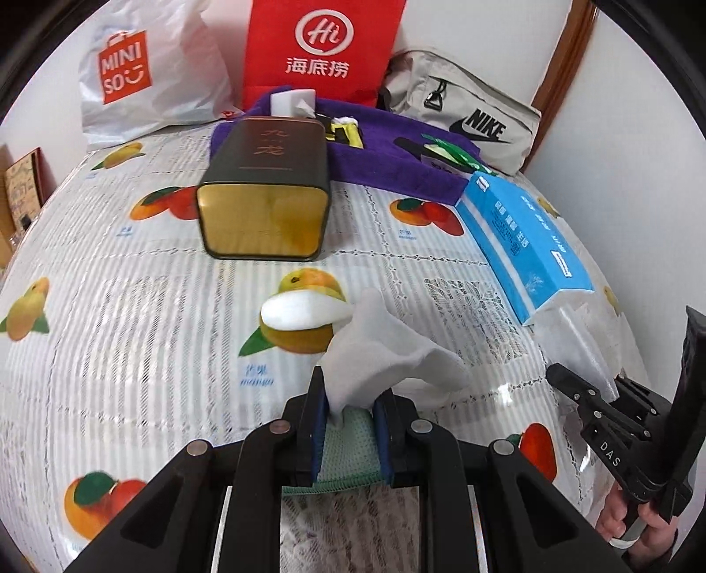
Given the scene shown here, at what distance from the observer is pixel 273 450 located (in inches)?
2.68

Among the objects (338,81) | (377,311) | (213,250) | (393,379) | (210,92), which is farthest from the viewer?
(338,81)

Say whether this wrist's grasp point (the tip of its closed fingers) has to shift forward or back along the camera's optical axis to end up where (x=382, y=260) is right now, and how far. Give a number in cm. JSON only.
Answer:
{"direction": "forward", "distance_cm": 7.3}

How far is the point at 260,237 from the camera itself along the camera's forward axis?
16.2cm

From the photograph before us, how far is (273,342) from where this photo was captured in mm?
146

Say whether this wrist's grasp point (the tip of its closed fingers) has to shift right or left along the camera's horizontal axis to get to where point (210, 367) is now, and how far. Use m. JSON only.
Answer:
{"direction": "left", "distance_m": 0.073}

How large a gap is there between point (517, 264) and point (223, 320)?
229 mm

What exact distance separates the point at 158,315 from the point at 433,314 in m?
0.183

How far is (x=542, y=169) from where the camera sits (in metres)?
0.553

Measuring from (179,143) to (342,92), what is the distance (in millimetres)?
263

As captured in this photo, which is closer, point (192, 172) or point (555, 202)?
point (192, 172)

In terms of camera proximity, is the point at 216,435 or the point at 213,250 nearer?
the point at 216,435

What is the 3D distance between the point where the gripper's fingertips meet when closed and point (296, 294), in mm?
50

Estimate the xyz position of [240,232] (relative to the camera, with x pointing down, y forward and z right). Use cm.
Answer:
(-4.6, 15.6, -6.7)

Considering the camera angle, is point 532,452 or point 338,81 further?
point 338,81

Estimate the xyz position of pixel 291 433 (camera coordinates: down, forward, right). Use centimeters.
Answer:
(3.9, 7.5, -1.7)

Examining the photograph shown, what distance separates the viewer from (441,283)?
205 millimetres

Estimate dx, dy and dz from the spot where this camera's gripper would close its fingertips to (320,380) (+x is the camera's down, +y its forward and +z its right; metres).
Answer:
(-0.006, -0.029, -0.011)

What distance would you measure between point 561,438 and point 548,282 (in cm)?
12.7

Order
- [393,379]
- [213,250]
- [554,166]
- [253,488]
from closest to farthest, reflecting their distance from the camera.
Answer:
[253,488] → [393,379] → [213,250] → [554,166]

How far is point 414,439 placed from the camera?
0.239 ft

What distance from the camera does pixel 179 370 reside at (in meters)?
0.123

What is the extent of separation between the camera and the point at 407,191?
26.6 cm

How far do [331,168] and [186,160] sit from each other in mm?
167

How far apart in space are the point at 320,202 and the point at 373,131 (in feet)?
1.016

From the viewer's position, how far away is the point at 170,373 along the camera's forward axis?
12.0cm

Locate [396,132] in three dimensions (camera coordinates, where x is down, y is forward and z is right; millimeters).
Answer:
(-283, 373, 78)
